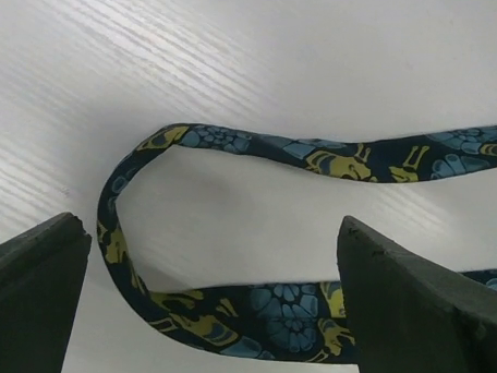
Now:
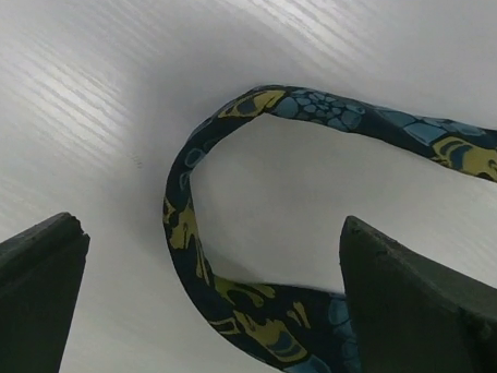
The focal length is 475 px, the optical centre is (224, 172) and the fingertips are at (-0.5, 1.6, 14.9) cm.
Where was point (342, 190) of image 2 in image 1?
[244, 201]
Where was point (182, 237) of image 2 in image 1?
[116, 253]
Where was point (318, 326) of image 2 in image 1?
[245, 314]
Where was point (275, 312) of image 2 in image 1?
[205, 309]
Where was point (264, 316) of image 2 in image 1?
[197, 314]
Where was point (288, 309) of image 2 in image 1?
[216, 305]
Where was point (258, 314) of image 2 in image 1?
[192, 314]
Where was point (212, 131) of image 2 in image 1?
[133, 162]
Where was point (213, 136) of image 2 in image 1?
[133, 166]
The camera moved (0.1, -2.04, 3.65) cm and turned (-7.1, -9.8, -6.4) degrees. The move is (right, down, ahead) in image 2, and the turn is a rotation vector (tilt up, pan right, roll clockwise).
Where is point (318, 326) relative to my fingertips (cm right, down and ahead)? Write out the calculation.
Same point in image 1: (245, 314)
Lens distortion: small
Without the rotation = (245, 314) rotated by (7.1, 9.8, 6.4) degrees = (313, 260)
Parallax in y = 260 − 326 = -66 px
Pixels from centre = 260 − 172 = 88 px
Depth = (focal length × move down − pixels from centre × move ahead) ÷ parallax = (475 × (-2.04) − 88 × 3.65) ÷ (-66) = (-969 − 321.2) ÷ (-66) = -1290.2 ÷ (-66) = 19.5 cm
Right of the camera = (x − centre x) × depth ÷ focal length = (318 − 224) × 19.5 ÷ 475 = 3.9 cm
Down from the camera = (y − centre y) × depth ÷ focal length = (326 − 172) × 19.5 ÷ 475 = 6.3 cm
From the fingertips = (right, down, depth) − fingertips = (3.9, 6.3, 19.5) − (-0.5, 1.6, 14.9) = (4.4, 4.7, 4.6) cm
If I closed now, would that point be between the fingertips? no
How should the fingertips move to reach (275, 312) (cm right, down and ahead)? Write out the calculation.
Same point in image 1: (205, 309)
Lens distortion: small
Without the rotation = (205, 309) rotated by (7.1, 9.8, 6.4) degrees = (274, 249)
Parallax in y = 249 − 312 = -63 px
Pixels from centre = 249 − 172 = 77 px
Depth = (focal length × move down − pixels from centre × move ahead) ÷ parallax = (475 × (-2.04) − 77 × 3.65) ÷ (-63) = (-969 − 281.05) ÷ (-63) = -1250.05 ÷ (-63) = 19.8 cm
Right of the camera = (x − centre x) × depth ÷ focal length = (275 − 224) × 19.8 ÷ 475 = 2.1 cm
Down from the camera = (y − centre y) × depth ÷ focal length = (312 − 172) × 19.8 ÷ 475 = 5.8 cm
From the fingertips = (right, down, depth) − fingertips = (2.1, 5.8, 19.8) − (-0.5, 1.6, 14.9) = (2.6, 4.2, 4.9) cm
If I closed now, would that point be between the fingertips? no
